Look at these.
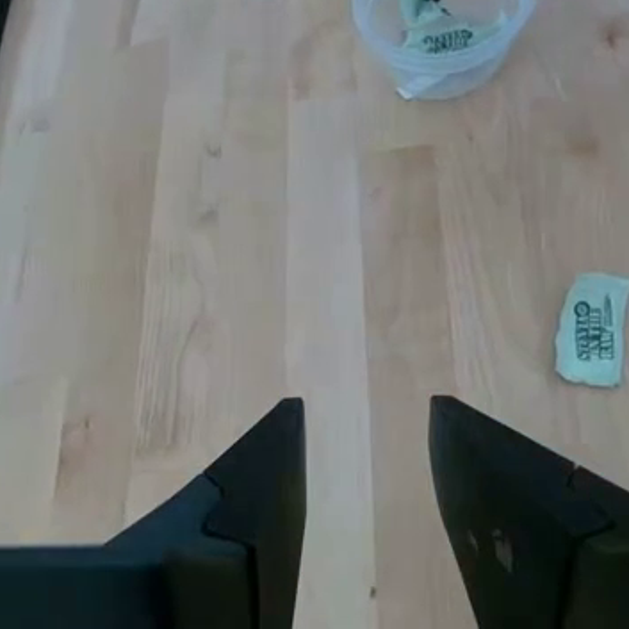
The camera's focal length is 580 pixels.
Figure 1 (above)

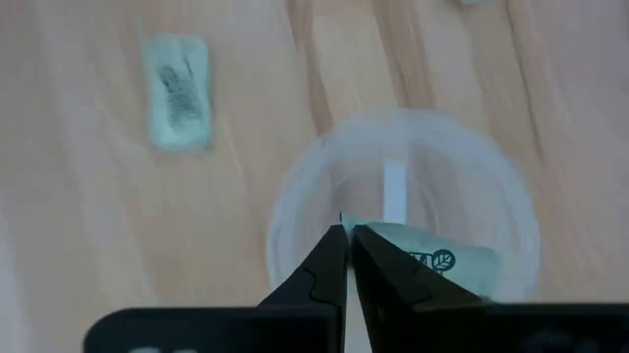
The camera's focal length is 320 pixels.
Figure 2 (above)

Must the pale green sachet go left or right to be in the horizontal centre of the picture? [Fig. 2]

right

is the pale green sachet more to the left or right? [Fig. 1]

right

